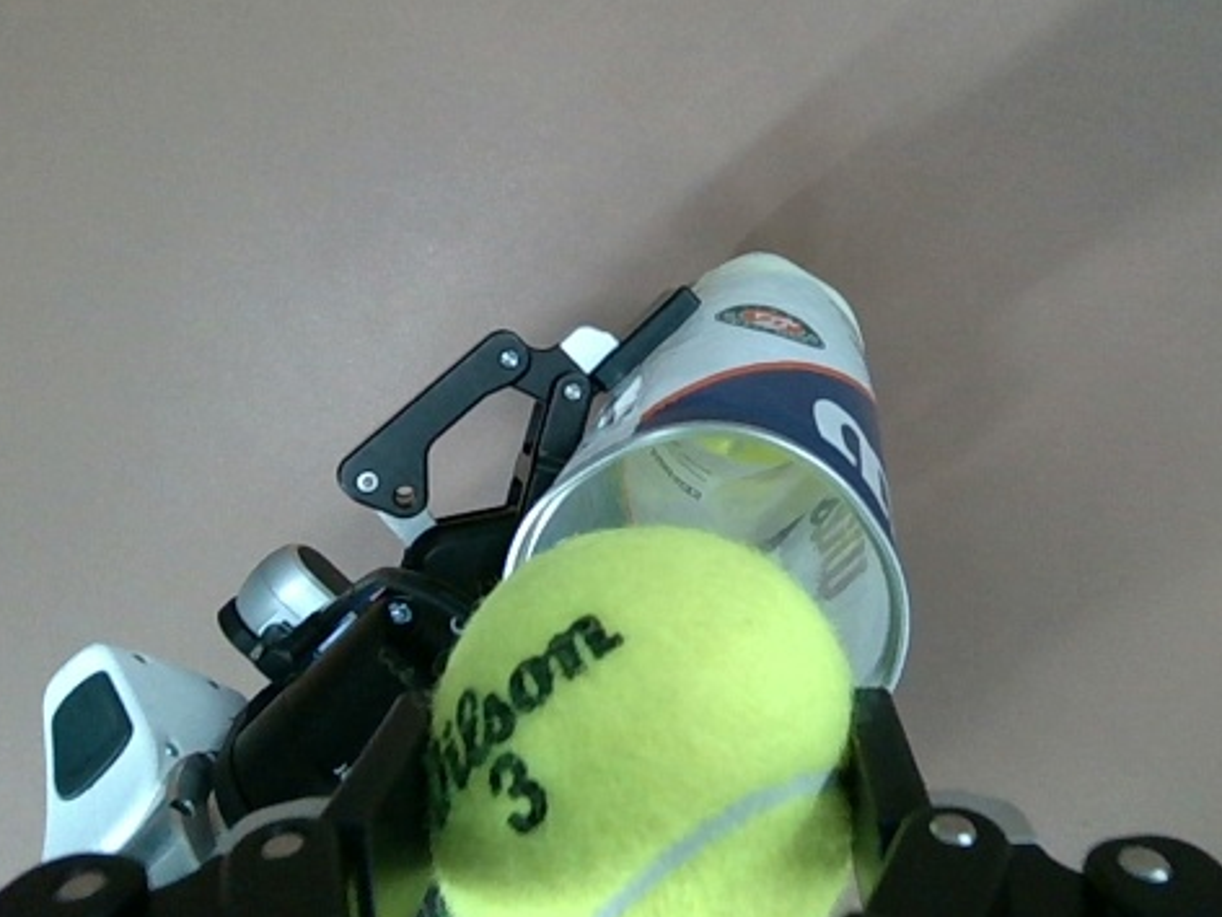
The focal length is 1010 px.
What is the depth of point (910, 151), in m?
0.38
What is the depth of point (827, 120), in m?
0.38
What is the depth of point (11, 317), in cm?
46.5
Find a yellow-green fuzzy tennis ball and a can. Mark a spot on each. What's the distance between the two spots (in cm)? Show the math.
Yellow-green fuzzy tennis ball: at (643, 700), depth ≈ 12.5 cm
Can: at (741, 433), depth ≈ 18.1 cm
Difference across the image ≈ 3.3 cm
Depth difference = 18.1 - 12.5 = 5.6 cm
Distance = √(difference across the image² + depth difference²) = √(3.3² + 5.6²) = 6.5 cm
